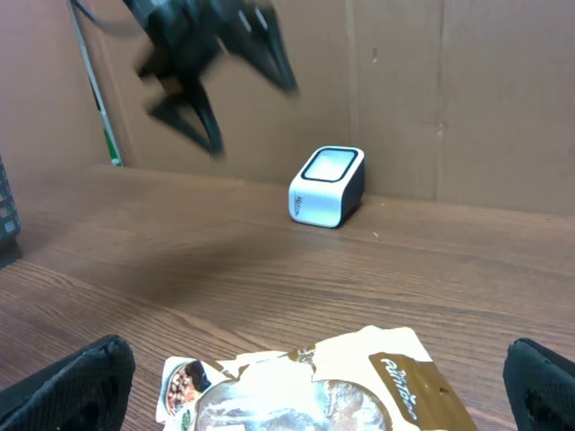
Question: Which is the closer of the two, the surface at column 397, row 303 or the surface at column 379, row 390?
Answer: the surface at column 379, row 390

Question: Between the surface at column 19, row 370 and the surface at column 397, row 303, what's the distance?
Answer: about 369 mm

Question: Between the surface at column 474, row 255 and the surface at column 19, row 370, which is further from where the shot was taken?
Answer: the surface at column 474, row 255

Question: Camera-to-surface at column 561, row 98 range?
Answer: about 473 mm

Question: At what distance from the camera does the surface at column 316, row 254 appear?
Answer: about 508 mm

Question: From the camera, how far is the surface at column 482, row 60?
Answer: about 506 mm

